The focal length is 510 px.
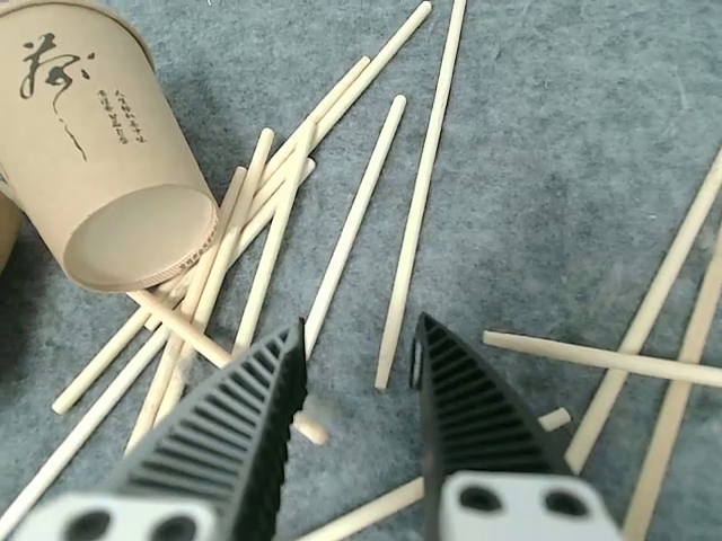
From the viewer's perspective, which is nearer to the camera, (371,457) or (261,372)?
(261,372)

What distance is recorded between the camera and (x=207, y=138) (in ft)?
0.754

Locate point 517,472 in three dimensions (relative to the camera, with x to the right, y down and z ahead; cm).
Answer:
(2.5, 3.1, 8.0)

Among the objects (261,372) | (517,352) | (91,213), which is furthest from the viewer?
(517,352)

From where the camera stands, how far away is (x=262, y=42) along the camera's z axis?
24.9 cm

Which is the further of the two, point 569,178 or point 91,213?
point 569,178

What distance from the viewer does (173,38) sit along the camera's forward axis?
0.845 ft

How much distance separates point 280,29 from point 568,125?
0.144 m

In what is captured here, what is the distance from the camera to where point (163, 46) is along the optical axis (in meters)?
0.256

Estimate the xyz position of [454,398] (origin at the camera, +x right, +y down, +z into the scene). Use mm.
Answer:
(18, 24, 98)

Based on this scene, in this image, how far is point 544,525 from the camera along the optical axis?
68mm

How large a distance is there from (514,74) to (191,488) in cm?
21.0

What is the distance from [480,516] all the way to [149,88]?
17.5cm

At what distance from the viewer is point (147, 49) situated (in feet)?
0.678

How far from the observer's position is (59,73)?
16.2 centimetres

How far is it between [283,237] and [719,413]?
6.37 inches

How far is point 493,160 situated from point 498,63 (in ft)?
0.169

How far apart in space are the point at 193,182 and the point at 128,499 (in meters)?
0.117

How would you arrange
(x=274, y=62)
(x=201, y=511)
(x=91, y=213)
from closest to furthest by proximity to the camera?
(x=201, y=511)
(x=91, y=213)
(x=274, y=62)

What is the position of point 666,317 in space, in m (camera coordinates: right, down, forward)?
(0.105, 0.015, 0.175)

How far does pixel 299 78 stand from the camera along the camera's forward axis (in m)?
0.237

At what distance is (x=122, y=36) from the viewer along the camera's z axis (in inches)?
7.35

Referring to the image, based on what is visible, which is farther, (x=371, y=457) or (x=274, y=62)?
(x=274, y=62)
